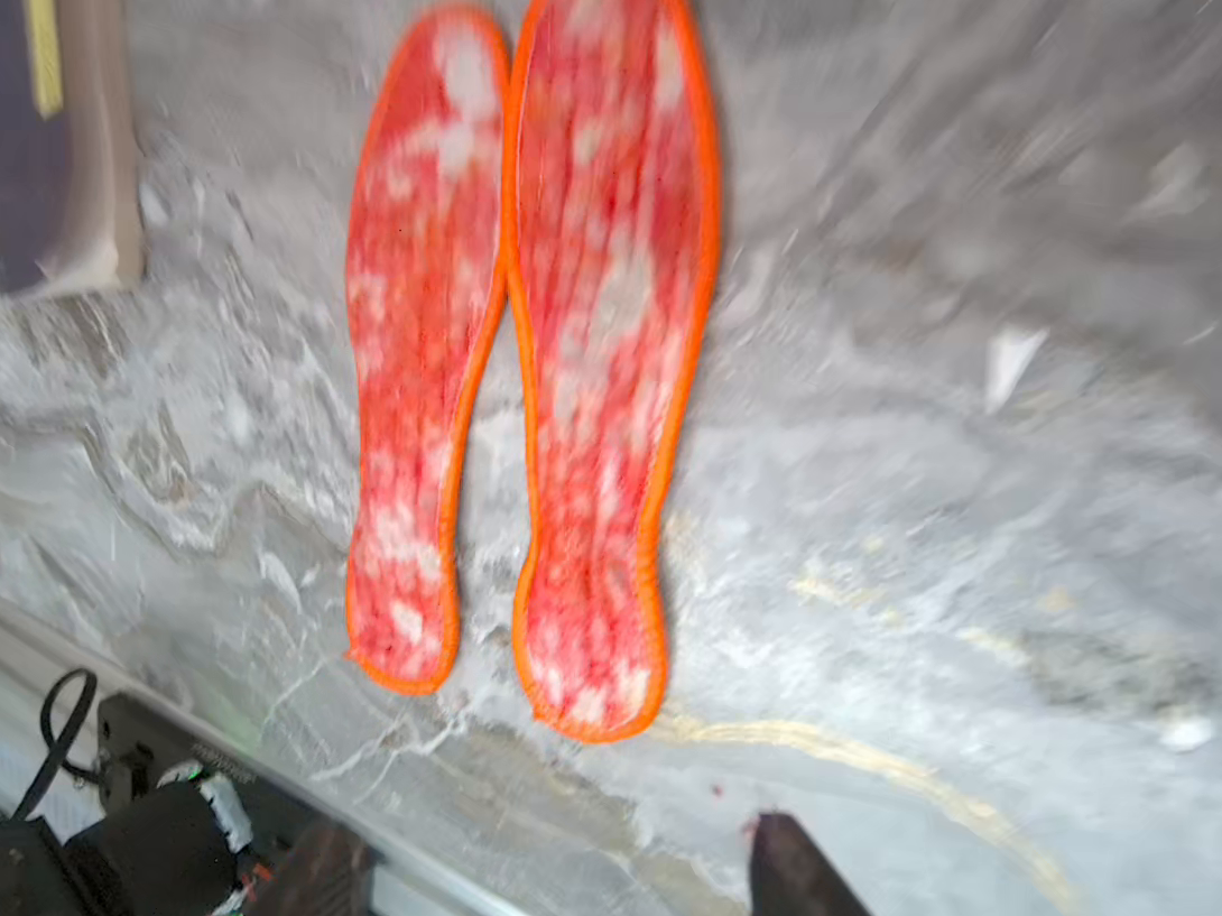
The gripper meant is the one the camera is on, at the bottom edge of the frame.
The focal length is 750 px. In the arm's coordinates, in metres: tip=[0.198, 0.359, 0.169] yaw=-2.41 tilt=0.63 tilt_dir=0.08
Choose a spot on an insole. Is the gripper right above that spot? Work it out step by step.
Insole: at (612, 170)
Where the gripper would land: (822, 567)
Offset right in the picture ≈ -0.066 m
Offset up in the picture ≈ 0.116 m
Picture right, in the arm's axes = (cos(yaw), sin(yaw)) = (cos(-2.41), sin(-2.41)) = (-0.744, -0.668)
Picture up, in the arm's axes = (-sin(yaw), cos(yaw)) = (0.668, -0.744)
Move = offset right · picture right + offset up · picture up = -0.066 · (-0.744, -0.668) + 0.116 · (0.668, -0.744) = (0.127, -0.042) m
New position = tip + move = (0.198, 0.359) + (0.127, -0.042) = (0.325, 0.317) m
Length of the move = √(0.127² + (-0.042)²) = 0.134 m
Lined up (within 0.02 m)? 0.134 ≥ 0.02, so no
